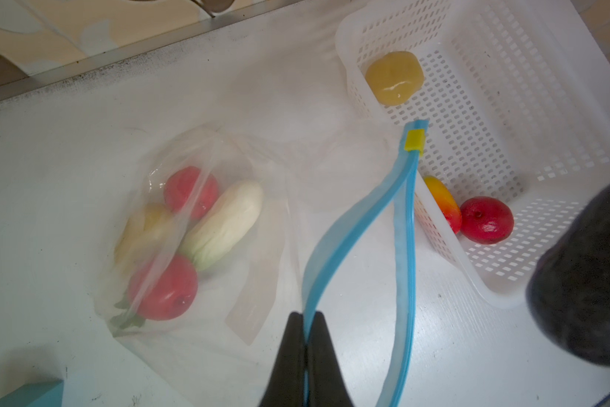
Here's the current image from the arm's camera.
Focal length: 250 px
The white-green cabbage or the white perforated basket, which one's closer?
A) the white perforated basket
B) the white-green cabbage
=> B
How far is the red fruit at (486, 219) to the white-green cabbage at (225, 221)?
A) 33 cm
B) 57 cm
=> A
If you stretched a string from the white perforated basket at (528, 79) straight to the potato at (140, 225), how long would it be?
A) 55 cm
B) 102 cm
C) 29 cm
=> A
